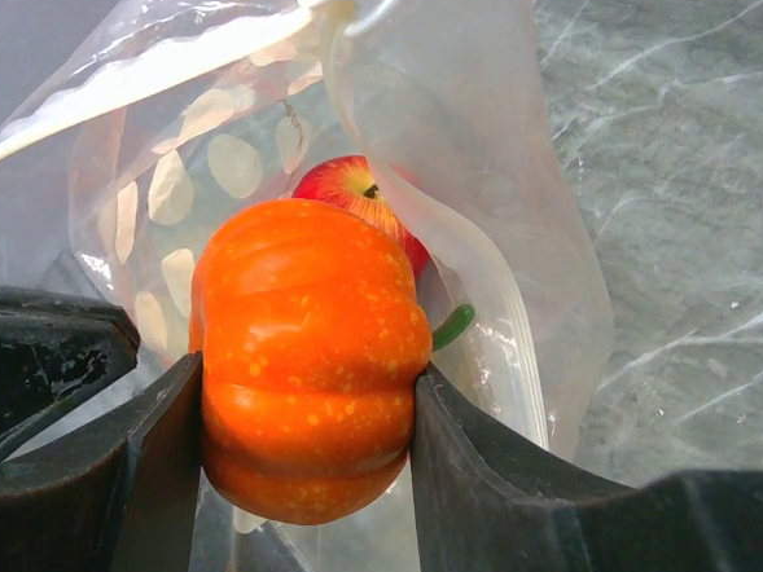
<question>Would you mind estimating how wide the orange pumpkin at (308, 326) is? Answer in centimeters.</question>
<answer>about 5.1cm</answer>
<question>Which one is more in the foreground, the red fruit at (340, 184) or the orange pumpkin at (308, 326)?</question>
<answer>the orange pumpkin</answer>
